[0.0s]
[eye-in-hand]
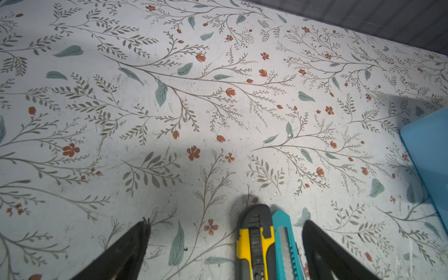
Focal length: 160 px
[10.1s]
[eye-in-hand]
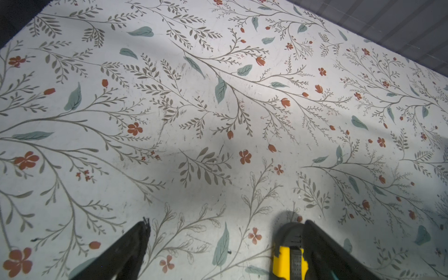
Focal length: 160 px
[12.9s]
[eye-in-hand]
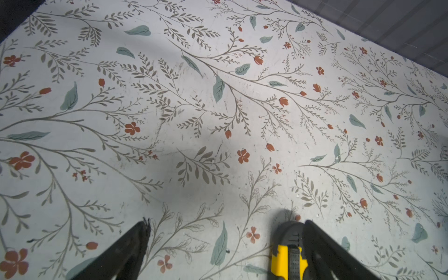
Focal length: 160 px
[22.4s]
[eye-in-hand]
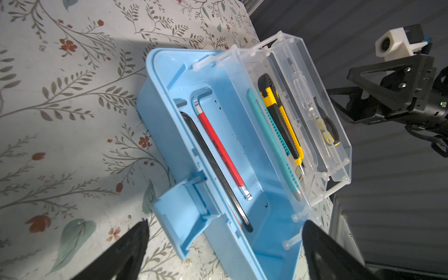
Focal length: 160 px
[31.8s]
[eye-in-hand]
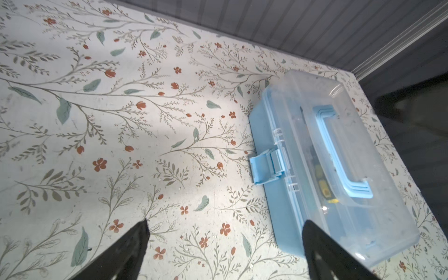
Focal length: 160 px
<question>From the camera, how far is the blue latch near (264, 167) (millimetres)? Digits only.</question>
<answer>271</answer>
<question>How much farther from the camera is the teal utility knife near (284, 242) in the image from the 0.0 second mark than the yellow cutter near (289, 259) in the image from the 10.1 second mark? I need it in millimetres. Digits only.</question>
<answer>24</answer>
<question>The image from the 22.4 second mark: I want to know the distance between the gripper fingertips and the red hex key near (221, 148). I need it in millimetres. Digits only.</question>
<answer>160</answer>
